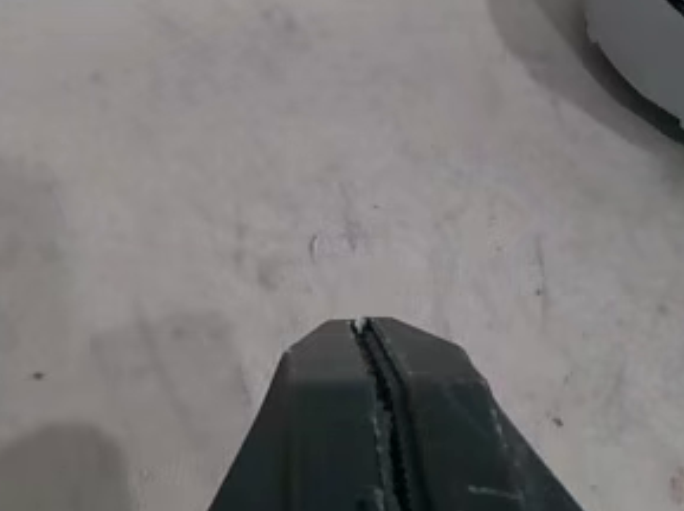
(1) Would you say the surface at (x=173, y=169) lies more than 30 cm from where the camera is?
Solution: no
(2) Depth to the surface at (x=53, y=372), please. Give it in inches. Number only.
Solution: 5
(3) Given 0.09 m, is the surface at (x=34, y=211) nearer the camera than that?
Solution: no
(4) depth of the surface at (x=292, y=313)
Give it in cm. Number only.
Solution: 15
